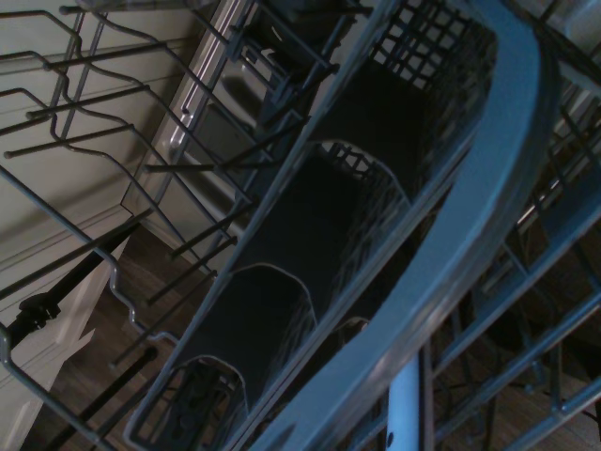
Operator: Can you estimate how far the spot at 328,30 is from the spot at 387,314 in centimetres? Leave out the unit.
Robot: 22.0
Operator: depth from camera for the spot at 523,419
[centimetres] Leave out the unit.
Robot: 106.2
Operator: If I'm looking through this camera, how far away is the spot at 387,314 in centimetres? Leave out the unit.
Robot: 11.8
Operator: How far does the camera sit from the spot at 499,101 in centimetres? Leave out the unit.
Robot: 11.5
Operator: Depth of the spot at 328,30 from the viewer in centimetres? Leave out the unit.
Robot: 30.0
Operator: Guess how far the spot at 171,137 is from the lens. [centimetres] Leave out the unit.
Robot: 76.7
Operator: Estimate how far the spot at 499,101 lies from the spot at 523,419 in the physical scene. [centimetres] Leave out the unit.
Robot: 108.4
Operator: What depth would a depth sensor at the camera report for the spot at 223,309 in centimetres? Leave out the unit.
Robot: 27.4
